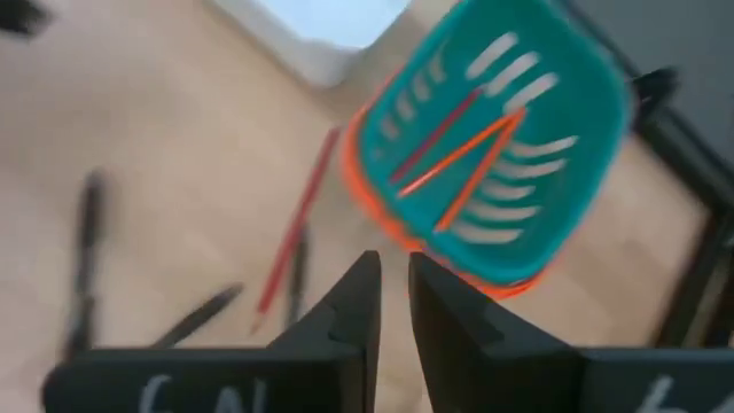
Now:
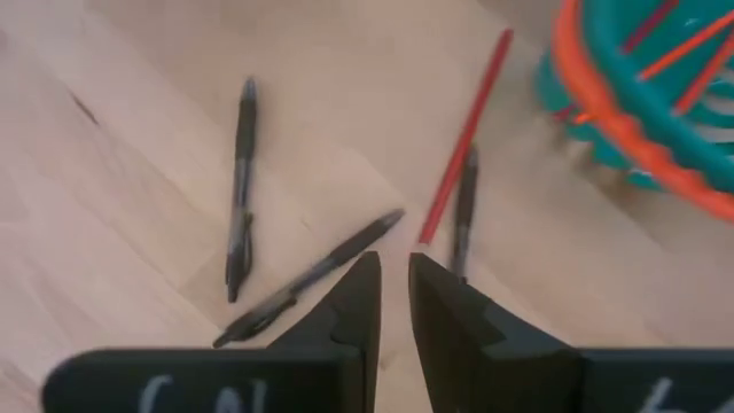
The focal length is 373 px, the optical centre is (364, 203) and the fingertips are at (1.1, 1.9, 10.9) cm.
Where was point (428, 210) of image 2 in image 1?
[266, 283]
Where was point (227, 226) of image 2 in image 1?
[67, 309]
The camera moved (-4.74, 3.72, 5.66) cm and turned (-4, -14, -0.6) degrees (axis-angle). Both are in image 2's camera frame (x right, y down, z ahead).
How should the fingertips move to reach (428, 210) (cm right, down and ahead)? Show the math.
Match in image 1: (266, 283)
Lens distortion: small
Corrected for the turn = (266, 283) rotated by (4, 14, 0.6) degrees = (359, 253)
Disparity in x = 359 - 428 = -69 px
Pixels from centre = 359 - 364 = -5 px
Depth = (focal length · move right - pixels from centre · move ahead) / disparity = (373 · (-4.74) - (-5) · 5.66) / (-69) = (-1768.02 - (-28.3)) / (-69) = -1739.72 / (-69) = 25.2 cm
Right of the camera = (x - centre x) · depth / focal length = (428 - 364) · 25.2 / 373 = 4.3 cm
Down from the camera = (y - centre y) · depth / focal length = (210 - 203) · 25.2 / 373 = 0.5 cm
Offset = (right, down, depth) - fingertips = (4.3, 0.5, 25.2) - (1.1, 1.9, 10.9) = (3.2, -1.4, 14.3) cm
Between the fingers? no
